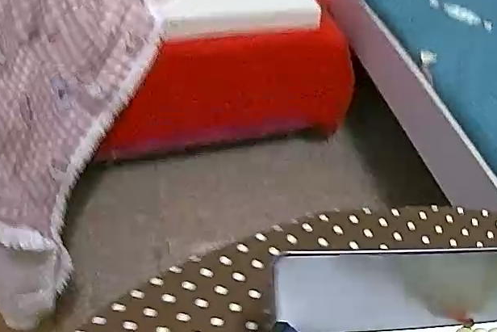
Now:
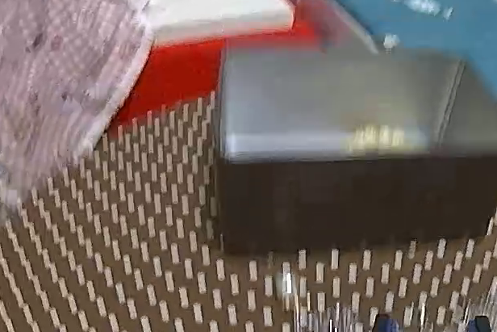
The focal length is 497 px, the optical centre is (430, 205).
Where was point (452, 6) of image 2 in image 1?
[493, 19]
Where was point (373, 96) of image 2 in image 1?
[472, 293]
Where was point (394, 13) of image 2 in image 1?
[431, 22]
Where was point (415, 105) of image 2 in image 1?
out of view
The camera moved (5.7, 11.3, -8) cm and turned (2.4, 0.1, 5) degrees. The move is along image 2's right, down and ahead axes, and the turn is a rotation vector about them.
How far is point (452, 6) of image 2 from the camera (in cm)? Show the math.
Match in image 1: (493, 19)
Lens distortion: too large to triangulate
Depth ≈ 128.3 cm
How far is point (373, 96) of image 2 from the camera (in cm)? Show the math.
Match in image 1: (472, 293)
Lens distortion: small
Without the rotation = (472, 293) rotated by (-2.4, -0.1, -5) degrees = (480, 311)
Shift in y = 311 - 96 = 215 px
Pixels from centre = 311 - 205 = 106 px
Depth = (focal length * move down - pixels from centre * move ahead) / shift = (497 * 11.3 - 106 * (-8)) / 215 = (5616.1 - (-848)) / 215 = 6464.1 / 215 = 30.1 cm
